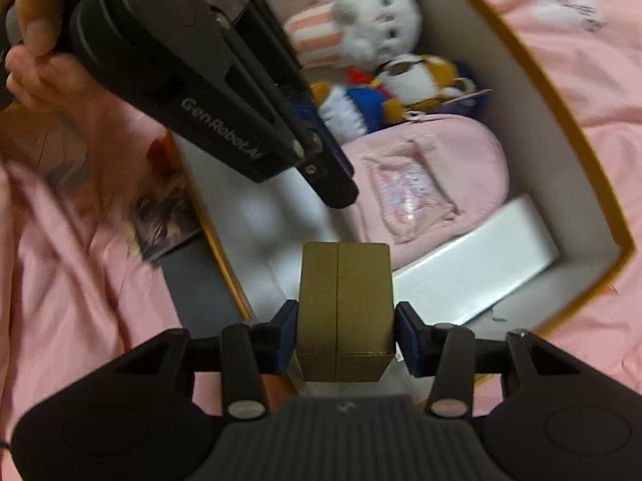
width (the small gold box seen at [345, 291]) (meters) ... 0.03
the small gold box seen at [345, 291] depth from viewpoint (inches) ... 5
